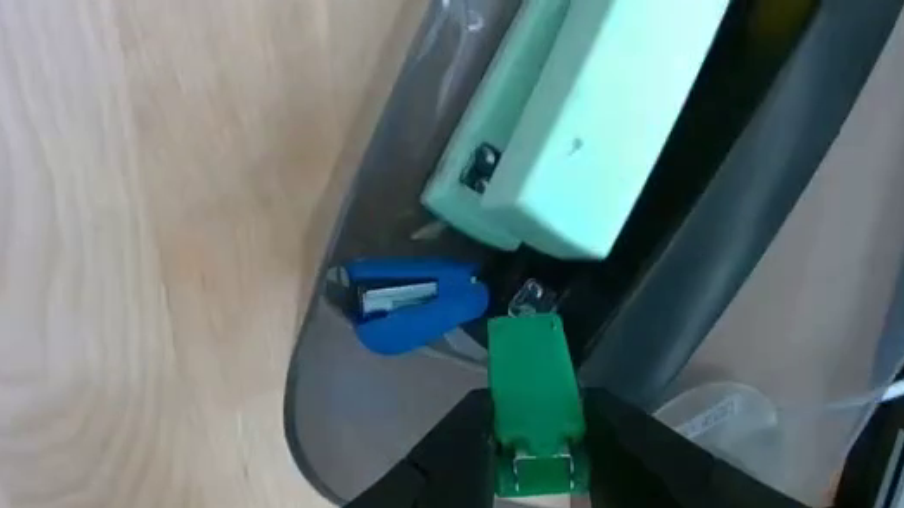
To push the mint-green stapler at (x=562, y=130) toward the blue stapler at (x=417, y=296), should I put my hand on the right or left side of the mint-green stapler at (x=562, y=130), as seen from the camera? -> right
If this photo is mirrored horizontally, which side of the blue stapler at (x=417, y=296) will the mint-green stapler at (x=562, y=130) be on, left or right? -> left
